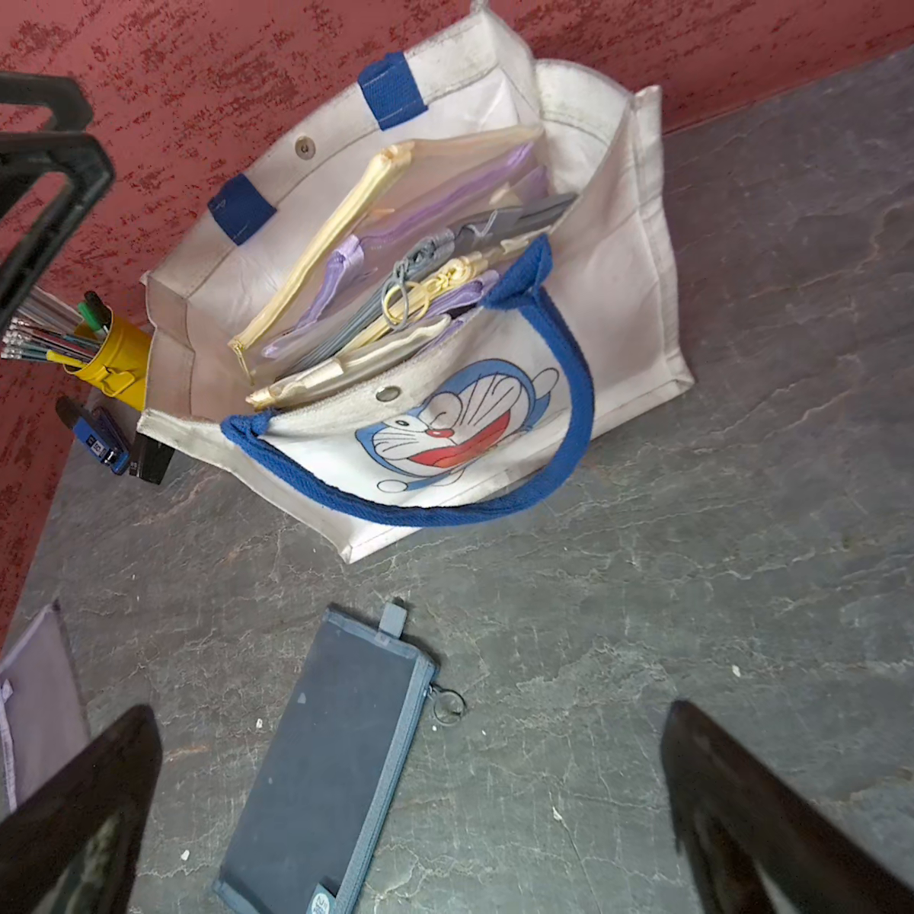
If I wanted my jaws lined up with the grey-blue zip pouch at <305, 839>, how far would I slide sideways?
Roughly 0.08 metres left.
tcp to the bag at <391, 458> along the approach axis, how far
Estimated 0.24 metres.
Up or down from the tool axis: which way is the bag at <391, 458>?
Go down.
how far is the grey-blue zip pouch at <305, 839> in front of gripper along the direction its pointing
0.17 metres.
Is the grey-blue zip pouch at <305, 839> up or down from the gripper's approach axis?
Go down.
